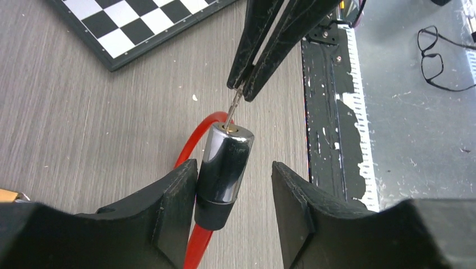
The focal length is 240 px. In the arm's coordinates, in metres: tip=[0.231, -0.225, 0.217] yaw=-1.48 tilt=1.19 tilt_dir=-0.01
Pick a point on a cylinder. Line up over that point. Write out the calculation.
Cylinder: pixel (227, 151)
Where the gripper would land: (232, 164)
Offset right in the picture ≈ -0.010 m
Offset up in the picture ≈ 0.002 m
Picture right, in the arm's axes = (cos(yaw), sin(yaw)) = (cos(-1.48), sin(-1.48)) = (0.091, -0.996)
Picture up, in the arm's axes = (-sin(yaw), cos(yaw)) = (0.996, 0.091)
Move = offset right × picture right + offset up × picture up = -0.010 × (0.091, -0.996) + 0.002 × (0.996, 0.091) = (0.001, 0.010) m
Target = tip + move = (0.231, -0.225) + (0.001, 0.010) = (0.232, -0.215) m
Distance to move = √(0.001² + 0.010²) = 0.010 m
Lined up to begin with (within 0.02 m)? 0.010 < 0.02, so yes
